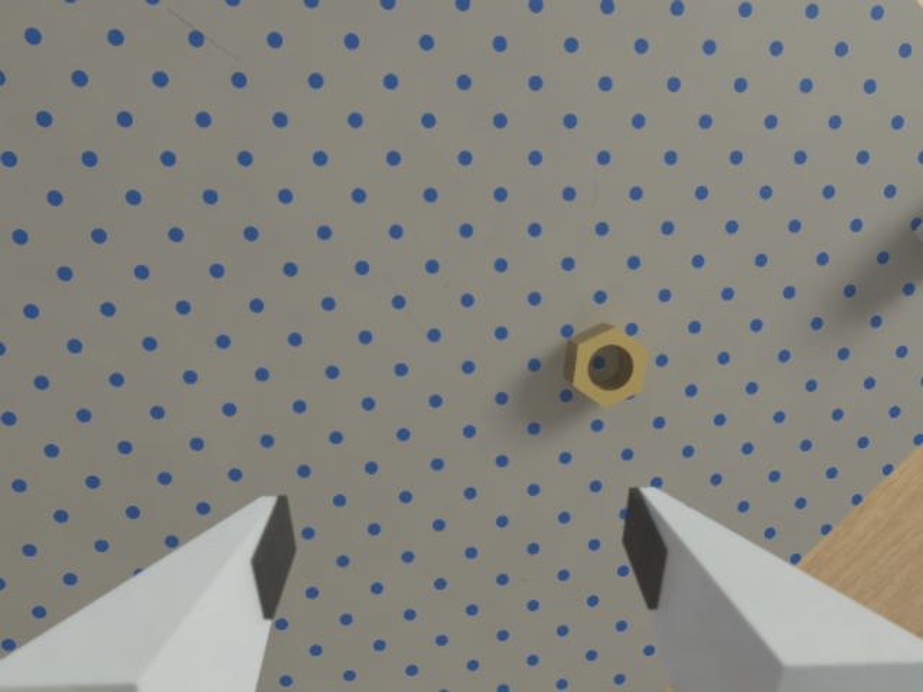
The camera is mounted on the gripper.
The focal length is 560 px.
The forward offset of the nut @ (623,374) from the gripper's fingertips along the approach axis is 12.5 centimeters.
The spot at pixel (893,64) lies roughly 28.7 centimeters from the fingertips.
Before approaching the spot at pixel (791,539), the arm must first move 17.4 centimeters to the right and 12.0 centimeters down.
Seen from the gripper's frame, the fingertips reach the spot at pixel (163,131) by moving 12.0 centimeters to the left, 7.7 centimeters up and 14.6 centimeters forward.
The remaining forward travel before the fingers are even with the spot at pixel (791,539) is 11.7 centimeters.
